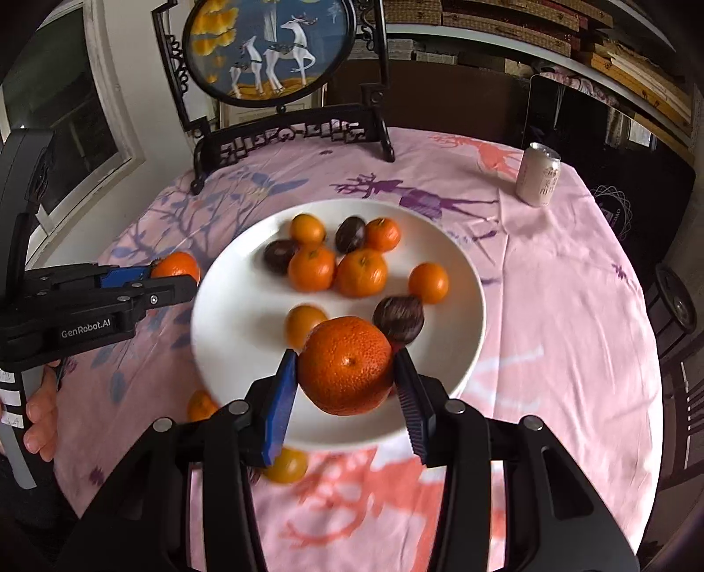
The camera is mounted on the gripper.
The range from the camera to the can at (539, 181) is 30 cm.
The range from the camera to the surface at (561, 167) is 42 cm.
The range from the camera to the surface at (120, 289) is 10 cm.
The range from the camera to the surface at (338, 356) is 11 cm.
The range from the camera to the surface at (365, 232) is 26 cm.
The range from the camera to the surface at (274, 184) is 40 cm.
